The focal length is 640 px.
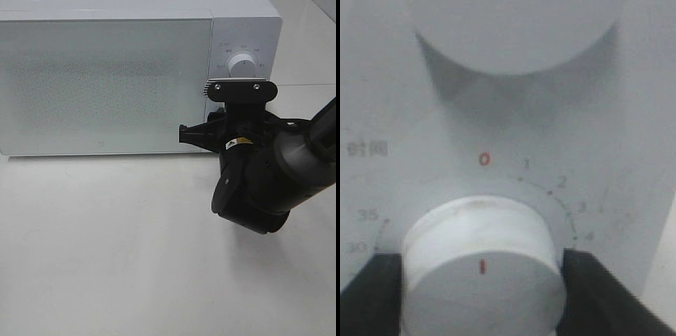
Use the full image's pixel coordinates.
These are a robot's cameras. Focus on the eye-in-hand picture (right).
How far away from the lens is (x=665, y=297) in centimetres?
28.6

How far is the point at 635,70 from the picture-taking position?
0.395 ft

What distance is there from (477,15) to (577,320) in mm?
51

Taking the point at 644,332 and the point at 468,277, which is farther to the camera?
the point at 468,277

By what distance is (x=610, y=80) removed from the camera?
0.120m

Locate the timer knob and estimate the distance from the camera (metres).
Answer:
(483,275), 0.121 metres

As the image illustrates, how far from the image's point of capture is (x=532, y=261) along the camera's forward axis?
12.2cm

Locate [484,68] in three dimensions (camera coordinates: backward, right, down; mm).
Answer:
(-96, -4, -15)

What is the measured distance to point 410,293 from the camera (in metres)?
0.122

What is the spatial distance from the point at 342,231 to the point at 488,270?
1.27 inches

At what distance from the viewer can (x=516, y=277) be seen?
0.123 m

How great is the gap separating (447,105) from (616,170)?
0.040 m

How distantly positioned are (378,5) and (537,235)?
0.054 meters

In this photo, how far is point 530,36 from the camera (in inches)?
3.73

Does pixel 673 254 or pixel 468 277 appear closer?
pixel 468 277

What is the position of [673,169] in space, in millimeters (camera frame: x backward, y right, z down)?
(-137, 35, 0)

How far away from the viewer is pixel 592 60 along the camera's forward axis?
117 millimetres
